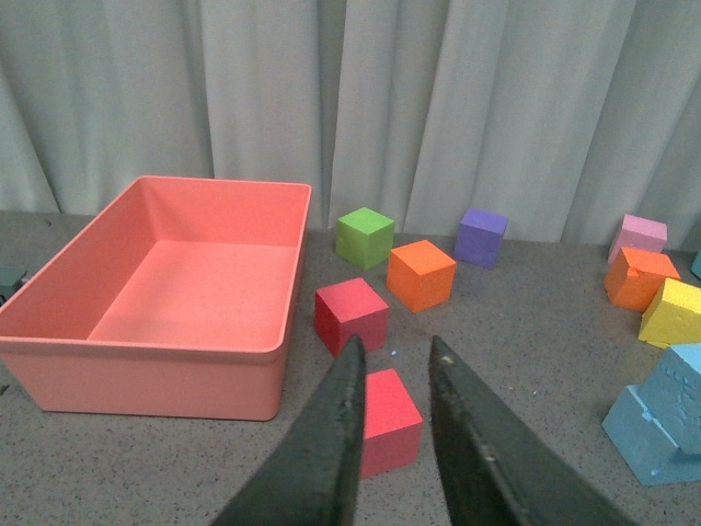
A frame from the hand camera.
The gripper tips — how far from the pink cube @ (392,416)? The pink cube @ (392,416) is located 27.5 centimeters from the end effector's fingertips.
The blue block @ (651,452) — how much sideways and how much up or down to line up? For the TCP to aim directly at the blue block @ (651,452), the required in-plane correction is 24.8 centimeters to the right and 25.4 centimeters down.
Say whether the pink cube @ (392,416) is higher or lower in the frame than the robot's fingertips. The pink cube @ (392,416) is lower in the frame.
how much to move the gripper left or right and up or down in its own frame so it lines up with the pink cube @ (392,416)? Aligning the claw with the pink cube @ (392,416) in the end effector's frame takes 2.5 centimeters to the right and 21.5 centimeters down.
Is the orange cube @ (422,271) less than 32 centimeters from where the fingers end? nope
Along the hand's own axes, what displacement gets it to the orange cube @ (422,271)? In the tool frame, the offset from the fingertips to the orange cube @ (422,271) is 7.9 centimeters to the right, 20.4 centimeters down and 38.5 centimeters forward.
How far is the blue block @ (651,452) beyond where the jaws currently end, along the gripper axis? The approach depth from the fingertips to the blue block @ (651,452) is about 16.4 centimeters.
